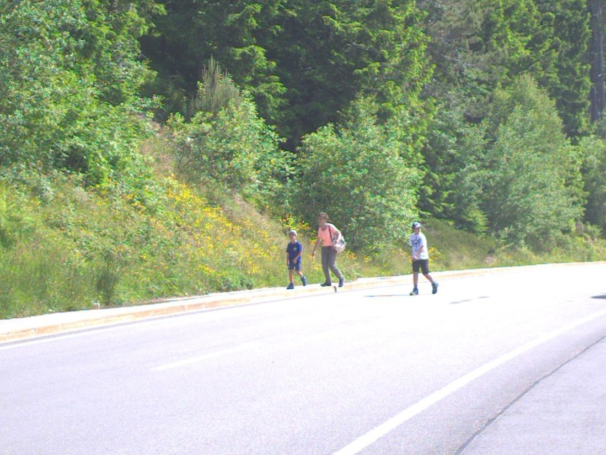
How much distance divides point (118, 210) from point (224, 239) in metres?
5.15

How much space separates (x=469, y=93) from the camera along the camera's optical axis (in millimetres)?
78742

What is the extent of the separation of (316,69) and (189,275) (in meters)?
27.1

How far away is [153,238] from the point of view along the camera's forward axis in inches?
1619

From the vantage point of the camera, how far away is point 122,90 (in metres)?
46.0

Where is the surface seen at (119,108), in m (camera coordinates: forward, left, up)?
(42.89, 4.17, 2.68)

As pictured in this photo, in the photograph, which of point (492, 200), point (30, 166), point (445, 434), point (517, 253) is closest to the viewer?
point (445, 434)

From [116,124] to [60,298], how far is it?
11146 millimetres

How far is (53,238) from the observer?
35978mm

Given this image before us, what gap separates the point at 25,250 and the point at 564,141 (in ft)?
155

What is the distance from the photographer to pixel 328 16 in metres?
65.4

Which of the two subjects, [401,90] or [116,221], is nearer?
[116,221]

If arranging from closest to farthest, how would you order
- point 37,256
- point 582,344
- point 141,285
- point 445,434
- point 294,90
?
point 445,434
point 582,344
point 37,256
point 141,285
point 294,90

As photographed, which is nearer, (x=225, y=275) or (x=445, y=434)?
(x=445, y=434)

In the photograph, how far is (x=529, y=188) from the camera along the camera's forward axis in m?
76.8

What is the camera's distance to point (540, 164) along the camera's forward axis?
77786 millimetres

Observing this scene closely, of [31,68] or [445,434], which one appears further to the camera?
[31,68]

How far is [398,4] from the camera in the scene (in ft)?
213

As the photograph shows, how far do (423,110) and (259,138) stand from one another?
14.2m

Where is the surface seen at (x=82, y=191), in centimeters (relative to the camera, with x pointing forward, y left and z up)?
(4097, 478, 77)

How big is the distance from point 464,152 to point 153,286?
4266cm

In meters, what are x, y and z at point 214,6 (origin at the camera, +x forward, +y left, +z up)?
(64.64, 3.04, 7.51)

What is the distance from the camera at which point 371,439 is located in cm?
1273
